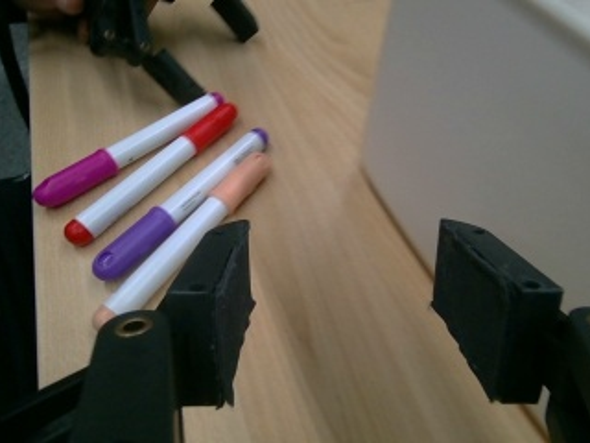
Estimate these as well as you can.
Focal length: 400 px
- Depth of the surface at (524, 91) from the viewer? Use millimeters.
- 122 mm
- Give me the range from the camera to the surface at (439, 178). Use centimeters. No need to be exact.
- 18 cm
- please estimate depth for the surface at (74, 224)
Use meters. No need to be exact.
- 0.22 m
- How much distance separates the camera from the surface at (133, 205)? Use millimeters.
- 239 mm
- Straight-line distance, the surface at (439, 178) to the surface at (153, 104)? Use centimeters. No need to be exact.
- 22 cm
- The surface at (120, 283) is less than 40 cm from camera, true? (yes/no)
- yes
